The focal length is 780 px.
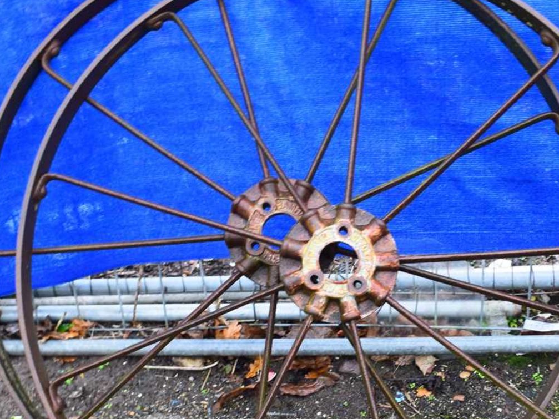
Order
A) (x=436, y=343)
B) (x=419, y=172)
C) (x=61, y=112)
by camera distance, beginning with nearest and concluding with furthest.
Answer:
(x=61, y=112) → (x=419, y=172) → (x=436, y=343)

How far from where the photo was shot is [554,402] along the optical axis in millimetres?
2383

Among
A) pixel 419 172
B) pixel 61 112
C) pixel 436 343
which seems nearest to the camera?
pixel 61 112

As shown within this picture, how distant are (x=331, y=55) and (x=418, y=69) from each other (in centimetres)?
25

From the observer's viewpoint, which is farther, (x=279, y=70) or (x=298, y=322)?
(x=298, y=322)

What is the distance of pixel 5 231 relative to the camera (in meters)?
2.37

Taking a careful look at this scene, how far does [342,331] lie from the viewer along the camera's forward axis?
8.94 ft

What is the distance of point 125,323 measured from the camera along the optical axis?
9.24 ft

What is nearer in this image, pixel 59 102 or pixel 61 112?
pixel 61 112

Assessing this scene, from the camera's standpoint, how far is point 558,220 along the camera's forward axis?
2385mm

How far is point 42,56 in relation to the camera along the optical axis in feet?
5.68

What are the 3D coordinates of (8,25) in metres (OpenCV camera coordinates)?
(-0.74, -0.50, 2.18)

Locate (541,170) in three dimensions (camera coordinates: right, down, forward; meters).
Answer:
(0.78, -0.11, 2.33)

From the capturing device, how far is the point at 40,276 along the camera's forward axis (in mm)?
2443

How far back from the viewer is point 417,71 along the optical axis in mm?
2258

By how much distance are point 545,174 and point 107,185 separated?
1.31 metres

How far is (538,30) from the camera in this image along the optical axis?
166 cm

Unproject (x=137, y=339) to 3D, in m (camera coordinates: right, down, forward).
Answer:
(-0.50, 0.46, 2.74)

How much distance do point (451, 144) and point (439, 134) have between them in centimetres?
4

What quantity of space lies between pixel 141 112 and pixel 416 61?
0.80 m

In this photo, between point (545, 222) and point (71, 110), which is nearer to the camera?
point (71, 110)

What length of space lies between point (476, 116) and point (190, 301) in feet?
3.92

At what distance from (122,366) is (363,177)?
1.06 meters
